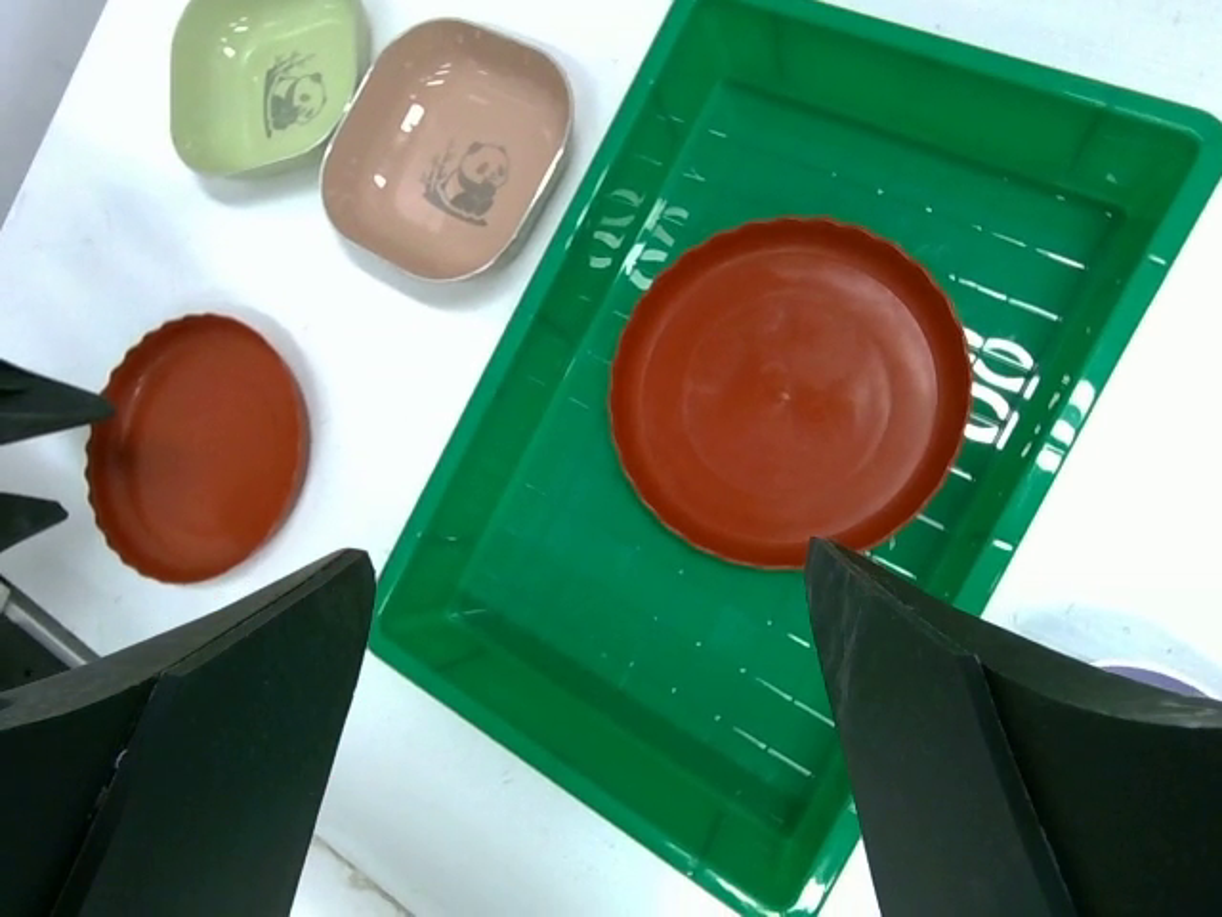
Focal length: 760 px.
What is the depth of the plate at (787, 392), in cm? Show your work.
Physical span ≈ 17.1 cm
Edges: (613, 441), (963, 343)
Apparent span = √((963 − 613)² + (441 − 343)²) = 363 px
Distance = focal length × physical span / apparent span = 760 × 17.1 / 363 = 35.8 cm
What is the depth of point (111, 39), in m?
0.561
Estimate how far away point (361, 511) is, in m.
0.452
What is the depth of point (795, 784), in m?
0.359
